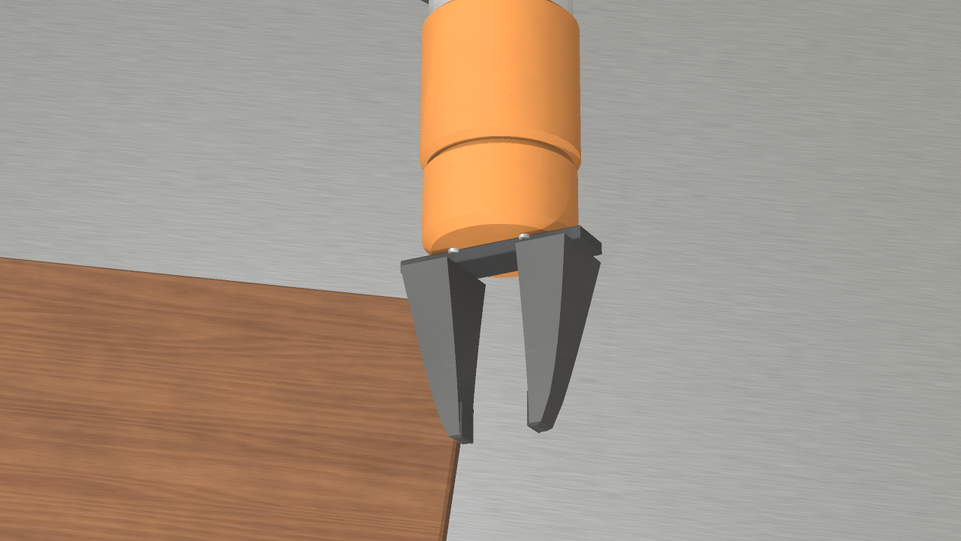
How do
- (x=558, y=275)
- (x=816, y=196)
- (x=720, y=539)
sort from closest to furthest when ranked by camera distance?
1. (x=558, y=275)
2. (x=720, y=539)
3. (x=816, y=196)

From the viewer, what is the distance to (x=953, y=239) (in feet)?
7.050

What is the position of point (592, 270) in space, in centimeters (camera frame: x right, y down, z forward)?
(4.8, 0.0, 100.1)

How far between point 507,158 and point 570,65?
0.201 feet

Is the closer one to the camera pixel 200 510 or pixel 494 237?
pixel 494 237

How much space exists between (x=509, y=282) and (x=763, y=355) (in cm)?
23.8

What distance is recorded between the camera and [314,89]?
2249mm

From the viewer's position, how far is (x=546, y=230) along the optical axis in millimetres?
992

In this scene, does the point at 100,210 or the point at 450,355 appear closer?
the point at 450,355

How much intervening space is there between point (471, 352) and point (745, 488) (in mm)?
1044

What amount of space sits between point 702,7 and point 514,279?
0.364 meters

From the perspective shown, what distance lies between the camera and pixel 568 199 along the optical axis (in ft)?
3.293

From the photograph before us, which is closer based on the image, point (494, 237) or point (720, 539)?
point (494, 237)

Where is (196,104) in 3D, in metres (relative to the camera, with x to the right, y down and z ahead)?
(-0.271, -0.158, 2.241)

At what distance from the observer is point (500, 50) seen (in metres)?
1.011

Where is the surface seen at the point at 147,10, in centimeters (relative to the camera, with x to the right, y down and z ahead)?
(-32.6, -25.5, 230.4)

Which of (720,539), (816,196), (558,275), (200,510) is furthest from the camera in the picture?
(816,196)

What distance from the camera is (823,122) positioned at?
7.287ft

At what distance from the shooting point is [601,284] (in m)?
2.128

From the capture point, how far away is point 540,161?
39.26 inches

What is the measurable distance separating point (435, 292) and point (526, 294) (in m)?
0.043

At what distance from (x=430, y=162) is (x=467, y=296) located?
60mm

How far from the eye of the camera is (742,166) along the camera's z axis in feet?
7.202
